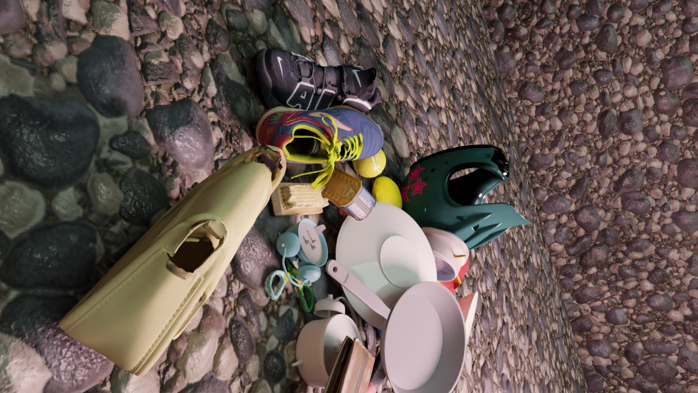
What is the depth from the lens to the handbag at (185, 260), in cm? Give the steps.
Edge pixels: (284, 156), (97, 352)
Physical span across the line of sight ≈ 26.6 cm
Span in the image = √((284 − 97)² + (352 − 156)²) = 271 px
Focal length ≈ 500 px
Depth = focal length × physical span ÷ span in the image = 500 × 26.6 ÷ 271 = 49.1 cm
